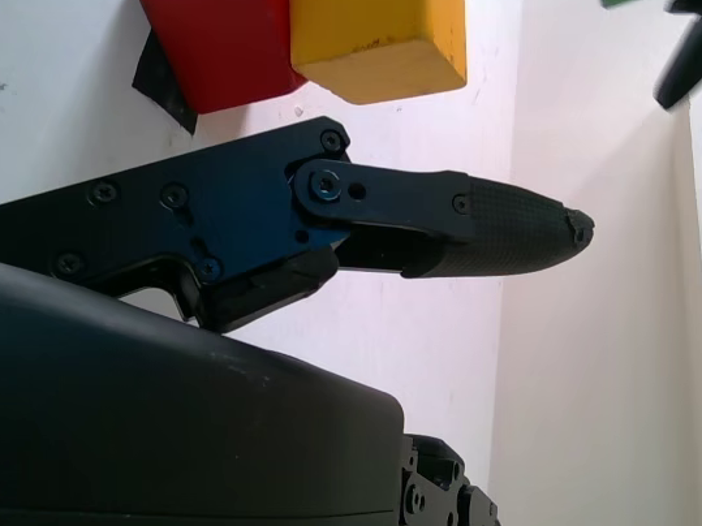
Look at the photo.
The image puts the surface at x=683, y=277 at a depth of 549 mm.
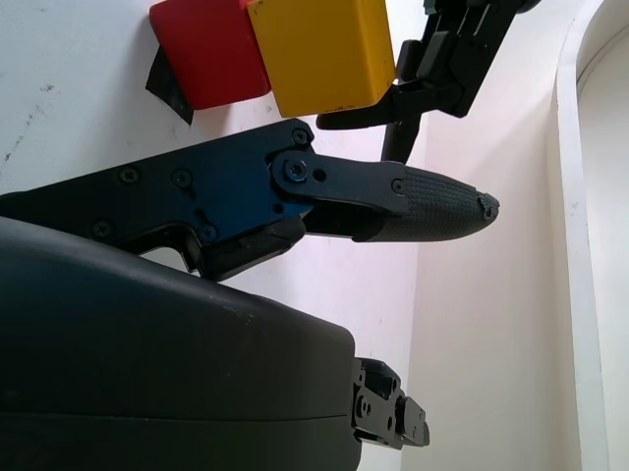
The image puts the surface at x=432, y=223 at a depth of 103 mm.
